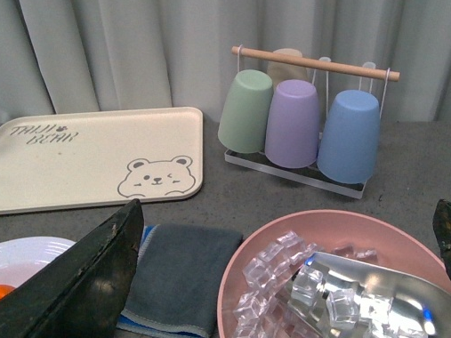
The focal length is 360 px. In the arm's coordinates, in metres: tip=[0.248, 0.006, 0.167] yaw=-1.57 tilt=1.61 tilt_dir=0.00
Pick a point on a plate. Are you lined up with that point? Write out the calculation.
Plate: at (7, 262)
Going straight down, the gripper lands: below the image
Error right in the image ~ -0.302 m
Error up in the image ~ 0.211 m
Image right, in the arm's axes = (cos(yaw), sin(yaw)) = (cos(-1.57), sin(-1.57)) = (0.001, -1.000)
Image up, in the arm's axes = (-sin(yaw), cos(yaw)) = (1.000, 0.001)
Move = error right * image right + error up * image up = -0.302 * (0.001, -1.000) + 0.211 * (1.000, 0.001) = (0.211, 0.302) m
Target = tip + move = (0.248, 0.006) + (0.211, 0.302) = (0.459, 0.308) m
Length of the move = sqrt(0.211**2 + 0.302**2) = 0.368 m
Lined up (within 0.02 m)? 0.368 >= 0.02, so no
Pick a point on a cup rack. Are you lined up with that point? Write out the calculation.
Cup rack: at (310, 175)
Going straight down, the gripper lands: below the image
Error right in the image ~ 0.072 m
Error up in the image ~ 0.365 m
Image right, in the arm's axes = (cos(yaw), sin(yaw)) = (cos(-1.57), sin(-1.57)) = (0.001, -1.000)
Image up, in the arm's axes = (-sin(yaw), cos(yaw)) = (1.000, 0.001)
Move = error right * image right + error up * image up = 0.072 * (0.001, -1.000) + 0.365 * (1.000, 0.001) = (0.365, -0.072) m
Target = tip + move = (0.248, 0.006) + (0.365, -0.072) = (0.613, -0.066) m
Length of the move = sqrt(0.365**2 + (-0.072)**2) = 0.372 m
Lined up (within 0.02 m)? 0.372 >= 0.02, so no
